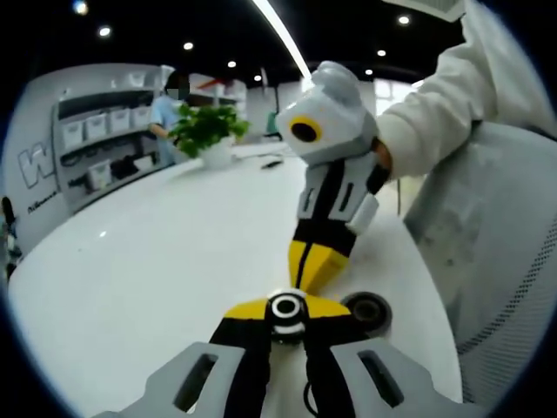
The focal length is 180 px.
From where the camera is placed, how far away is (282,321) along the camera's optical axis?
0.350 ft

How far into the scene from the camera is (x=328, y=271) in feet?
0.45

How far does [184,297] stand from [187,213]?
21.7 centimetres

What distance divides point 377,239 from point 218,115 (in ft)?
2.35

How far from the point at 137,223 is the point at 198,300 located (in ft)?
0.95

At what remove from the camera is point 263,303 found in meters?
0.10

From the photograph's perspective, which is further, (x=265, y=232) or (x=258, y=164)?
(x=258, y=164)

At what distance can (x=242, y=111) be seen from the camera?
4.12 m

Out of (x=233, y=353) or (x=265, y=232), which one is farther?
(x=265, y=232)

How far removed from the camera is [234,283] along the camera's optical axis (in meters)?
0.17

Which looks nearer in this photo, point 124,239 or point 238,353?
point 238,353

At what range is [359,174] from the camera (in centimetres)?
13.6

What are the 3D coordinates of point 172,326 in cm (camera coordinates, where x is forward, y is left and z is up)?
(11.5, 9.3, -9.5)

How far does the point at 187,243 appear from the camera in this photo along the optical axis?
0.23 meters

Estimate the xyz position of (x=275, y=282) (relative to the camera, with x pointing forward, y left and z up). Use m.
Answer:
(0.164, 0.007, -0.064)

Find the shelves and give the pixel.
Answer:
(105,144)

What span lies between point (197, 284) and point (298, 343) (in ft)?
0.38

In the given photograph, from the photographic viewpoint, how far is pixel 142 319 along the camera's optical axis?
0.373ft
